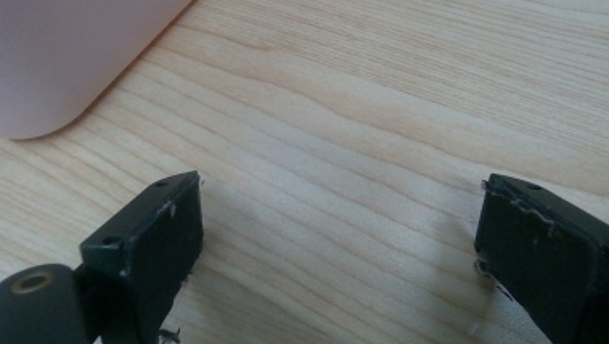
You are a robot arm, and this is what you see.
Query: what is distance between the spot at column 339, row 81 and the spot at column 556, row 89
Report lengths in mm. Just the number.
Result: 92
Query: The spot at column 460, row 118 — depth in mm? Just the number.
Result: 145
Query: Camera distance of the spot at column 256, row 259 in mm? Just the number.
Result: 128
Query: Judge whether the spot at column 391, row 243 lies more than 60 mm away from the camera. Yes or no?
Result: yes
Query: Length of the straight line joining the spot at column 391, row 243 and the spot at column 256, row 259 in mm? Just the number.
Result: 50
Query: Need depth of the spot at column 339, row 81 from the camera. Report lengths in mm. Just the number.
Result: 155
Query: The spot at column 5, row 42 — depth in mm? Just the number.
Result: 124
